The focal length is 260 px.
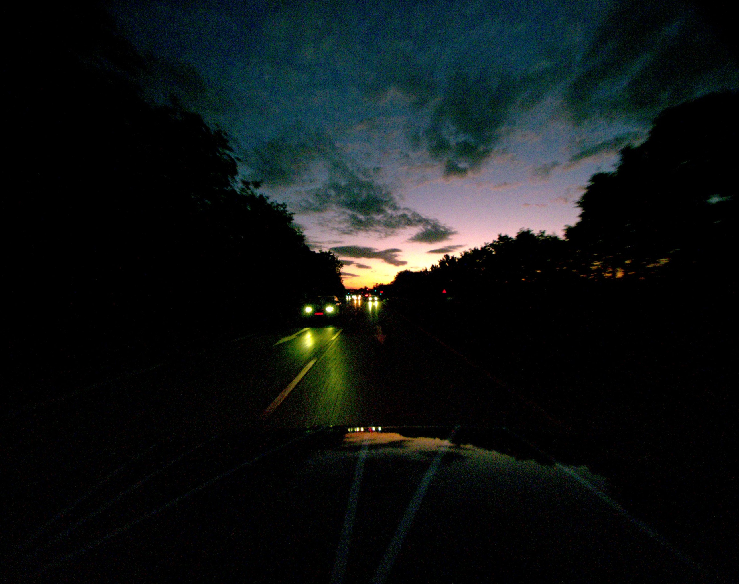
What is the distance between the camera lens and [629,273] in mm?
18720

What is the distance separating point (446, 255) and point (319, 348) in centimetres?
5582

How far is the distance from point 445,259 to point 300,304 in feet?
117

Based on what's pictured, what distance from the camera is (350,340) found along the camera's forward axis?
9766 millimetres

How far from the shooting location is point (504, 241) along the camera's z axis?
112 ft

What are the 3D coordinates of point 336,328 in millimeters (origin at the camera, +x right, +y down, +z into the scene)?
(-1770, 1723, 13332)

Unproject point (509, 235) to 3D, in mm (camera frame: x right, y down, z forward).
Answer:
(18291, -7772, 34243)

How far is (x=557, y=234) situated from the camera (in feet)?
79.0

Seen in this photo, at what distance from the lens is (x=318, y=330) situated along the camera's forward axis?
505 inches

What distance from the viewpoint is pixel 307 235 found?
37.8 meters

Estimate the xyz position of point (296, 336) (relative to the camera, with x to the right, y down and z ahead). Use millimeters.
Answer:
(-3168, 1762, 11122)

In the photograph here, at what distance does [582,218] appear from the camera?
2075 cm

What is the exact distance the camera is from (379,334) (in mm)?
11104

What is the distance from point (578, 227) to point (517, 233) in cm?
1241

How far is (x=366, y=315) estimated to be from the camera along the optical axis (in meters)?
20.9

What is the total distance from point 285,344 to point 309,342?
849 millimetres
